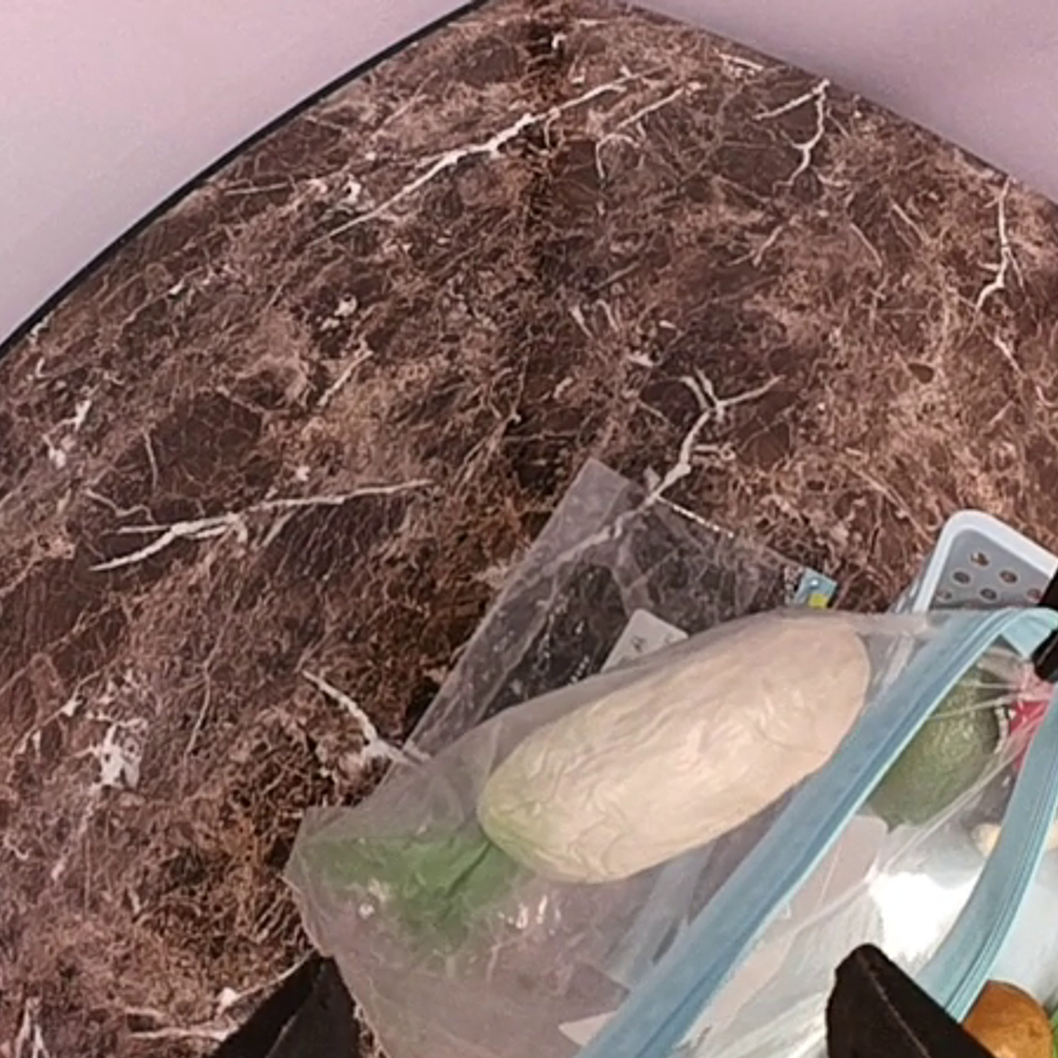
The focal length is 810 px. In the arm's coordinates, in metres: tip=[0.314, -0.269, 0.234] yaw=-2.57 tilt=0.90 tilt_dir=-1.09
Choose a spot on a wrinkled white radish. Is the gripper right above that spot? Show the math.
Wrinkled white radish: at (679, 743)
Where the gripper would land: (535, 969)
Error right in the picture ≈ 0.036 m
Error up in the picture ≈ 0.062 m
Picture right, in the arm's axes = (cos(yaw), sin(yaw)) = (cos(-2.57), sin(-2.57)) = (-0.841, -0.541)
Picture up, in the arm's axes = (-sin(yaw), cos(yaw)) = (0.541, -0.841)
Move = error right × picture right + error up × picture up = 0.036 × (-0.841, -0.541) + 0.062 × (0.541, -0.841) = (0.003, -0.072) m
New position = tip + move = (0.314, -0.269) + (0.003, -0.072) = (0.317, -0.341) m
Distance to move = √(0.003² + (-0.072)²) = 0.072 m
Lined up (within 0.02 m)? 0.072 ≥ 0.02, so no
